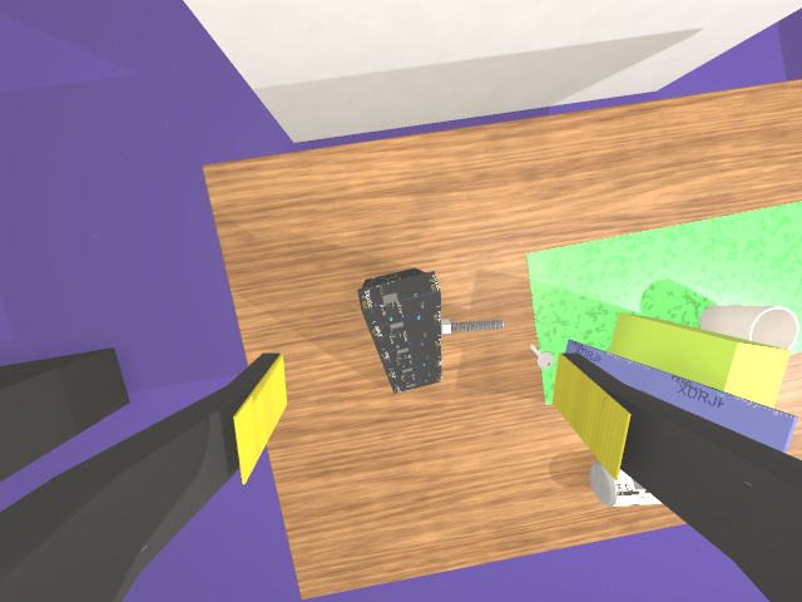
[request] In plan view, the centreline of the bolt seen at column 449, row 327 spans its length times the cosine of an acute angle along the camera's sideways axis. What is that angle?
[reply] approx. 3 degrees
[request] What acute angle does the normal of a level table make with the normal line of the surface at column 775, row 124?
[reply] approx. 0 degrees
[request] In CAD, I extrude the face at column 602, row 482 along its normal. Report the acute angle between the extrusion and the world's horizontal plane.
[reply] approx. 0 degrees
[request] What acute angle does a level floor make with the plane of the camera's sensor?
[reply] approx. 9 degrees
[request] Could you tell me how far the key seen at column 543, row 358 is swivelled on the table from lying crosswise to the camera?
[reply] approx. 47 degrees
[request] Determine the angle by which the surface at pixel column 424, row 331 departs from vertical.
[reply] approx. 41 degrees
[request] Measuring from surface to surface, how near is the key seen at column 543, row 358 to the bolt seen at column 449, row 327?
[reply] approx. 4.8 cm
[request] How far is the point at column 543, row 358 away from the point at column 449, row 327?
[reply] approx. 13.6 cm
